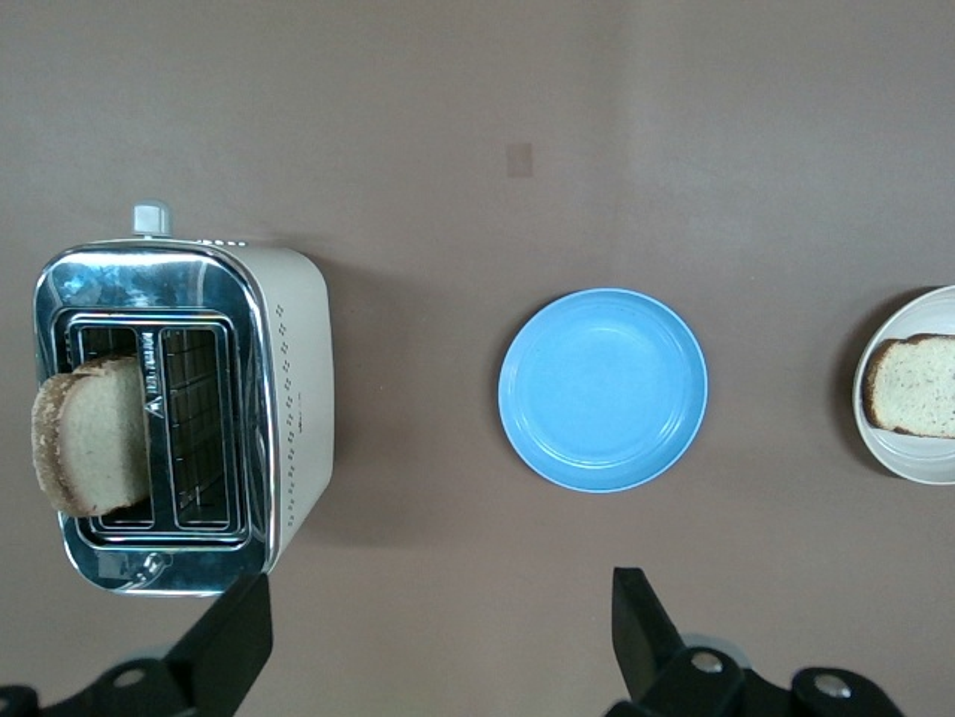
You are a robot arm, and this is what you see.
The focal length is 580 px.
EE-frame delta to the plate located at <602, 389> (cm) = 13 to the right, 0 up and 40 forward
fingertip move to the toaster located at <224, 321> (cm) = 16 to the left, 7 up and 21 forward
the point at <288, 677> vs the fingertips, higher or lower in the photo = lower
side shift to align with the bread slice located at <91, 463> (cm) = 24 to the left
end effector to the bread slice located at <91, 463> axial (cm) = 20
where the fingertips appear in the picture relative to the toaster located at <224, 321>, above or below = below
